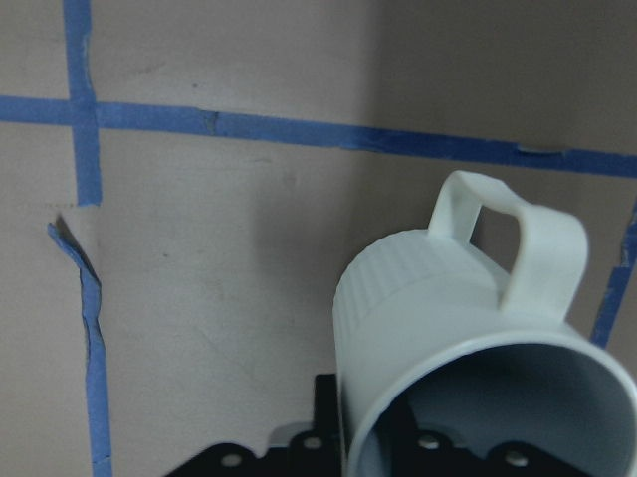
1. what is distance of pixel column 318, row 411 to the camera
5.1 inches
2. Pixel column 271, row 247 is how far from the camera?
8.0 inches
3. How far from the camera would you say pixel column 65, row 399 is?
8.8 inches
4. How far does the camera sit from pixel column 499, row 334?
4.6 inches
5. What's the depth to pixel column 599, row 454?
5.7 inches
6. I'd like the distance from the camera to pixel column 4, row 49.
6.8 inches
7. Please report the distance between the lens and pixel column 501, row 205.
6.1 inches
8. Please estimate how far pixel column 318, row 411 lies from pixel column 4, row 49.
6.8 inches
